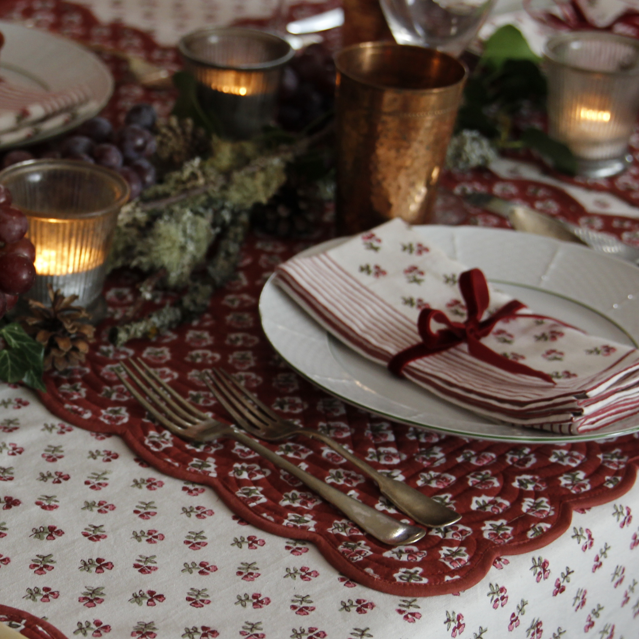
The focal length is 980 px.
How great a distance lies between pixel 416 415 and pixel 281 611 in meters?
0.19

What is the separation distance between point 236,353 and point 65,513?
0.74ft

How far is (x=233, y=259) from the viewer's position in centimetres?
90

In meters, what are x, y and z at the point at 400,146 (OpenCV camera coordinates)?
(0.07, -0.15, 0.87)

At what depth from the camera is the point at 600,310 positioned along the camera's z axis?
0.85 metres

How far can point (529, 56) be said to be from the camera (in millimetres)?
1243

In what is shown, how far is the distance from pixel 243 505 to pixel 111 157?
1.26 feet

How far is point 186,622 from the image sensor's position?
1.76 feet

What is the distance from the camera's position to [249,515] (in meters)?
0.61

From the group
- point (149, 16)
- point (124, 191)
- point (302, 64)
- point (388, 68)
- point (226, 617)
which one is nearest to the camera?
point (226, 617)

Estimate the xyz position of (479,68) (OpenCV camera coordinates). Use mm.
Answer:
(200, -314, 1247)

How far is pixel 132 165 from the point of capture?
91 cm

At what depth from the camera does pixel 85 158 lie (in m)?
0.89

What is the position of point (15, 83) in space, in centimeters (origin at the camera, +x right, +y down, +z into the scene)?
(-34, -26, 111)

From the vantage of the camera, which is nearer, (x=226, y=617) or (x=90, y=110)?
(x=226, y=617)

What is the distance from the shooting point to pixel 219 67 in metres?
1.01

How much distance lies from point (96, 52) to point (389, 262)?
669 mm

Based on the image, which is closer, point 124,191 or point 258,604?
point 258,604

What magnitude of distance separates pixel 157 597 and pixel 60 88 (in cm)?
74

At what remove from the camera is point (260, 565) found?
1.91 feet

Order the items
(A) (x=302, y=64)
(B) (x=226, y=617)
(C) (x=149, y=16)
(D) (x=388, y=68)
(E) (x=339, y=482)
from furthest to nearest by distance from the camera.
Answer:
(C) (x=149, y=16)
(A) (x=302, y=64)
(D) (x=388, y=68)
(E) (x=339, y=482)
(B) (x=226, y=617)

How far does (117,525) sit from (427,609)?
197 millimetres

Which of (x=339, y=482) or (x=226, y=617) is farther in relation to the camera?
(x=339, y=482)
